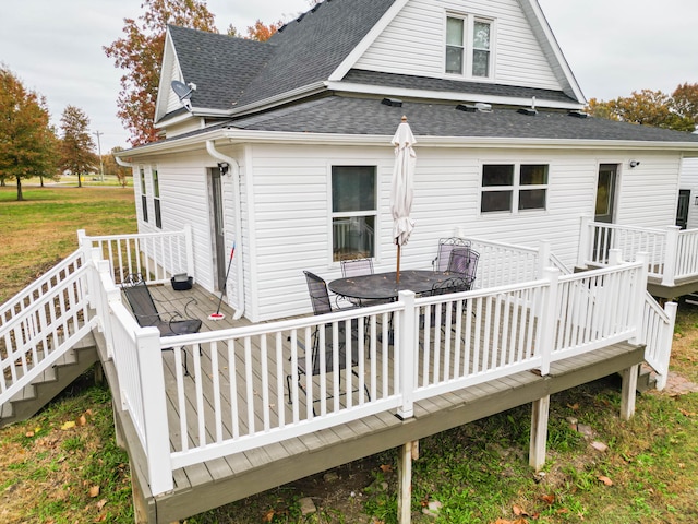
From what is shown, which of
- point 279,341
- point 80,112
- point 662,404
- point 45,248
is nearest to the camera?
point 279,341

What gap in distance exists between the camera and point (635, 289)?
5414 millimetres

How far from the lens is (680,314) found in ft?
31.7

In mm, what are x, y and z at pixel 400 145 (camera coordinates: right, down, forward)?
(629, -1410, 5535)

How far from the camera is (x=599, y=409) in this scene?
6.04m

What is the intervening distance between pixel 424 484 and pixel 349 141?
175 inches

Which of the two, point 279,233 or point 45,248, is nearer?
point 279,233

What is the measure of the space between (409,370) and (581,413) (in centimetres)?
348

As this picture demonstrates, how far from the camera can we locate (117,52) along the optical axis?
84.8 ft

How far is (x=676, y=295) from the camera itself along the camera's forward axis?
28.1 ft

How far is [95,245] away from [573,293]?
60.0 ft

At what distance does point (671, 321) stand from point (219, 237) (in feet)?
22.8

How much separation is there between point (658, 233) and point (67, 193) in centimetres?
5266

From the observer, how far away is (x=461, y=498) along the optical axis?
439 centimetres

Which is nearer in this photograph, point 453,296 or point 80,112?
point 453,296

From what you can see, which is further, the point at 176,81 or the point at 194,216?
the point at 176,81

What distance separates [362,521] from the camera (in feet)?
13.7

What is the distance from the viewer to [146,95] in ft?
86.6

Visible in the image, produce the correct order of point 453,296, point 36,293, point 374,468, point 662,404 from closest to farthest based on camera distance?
point 453,296, point 374,468, point 662,404, point 36,293

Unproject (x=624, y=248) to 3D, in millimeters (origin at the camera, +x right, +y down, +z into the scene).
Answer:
(5682, -281, 9406)

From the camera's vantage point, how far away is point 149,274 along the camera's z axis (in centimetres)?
1141

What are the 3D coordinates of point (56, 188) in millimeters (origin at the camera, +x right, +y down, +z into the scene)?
(-37459, -9417, 58312)

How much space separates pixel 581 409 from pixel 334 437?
4046 mm
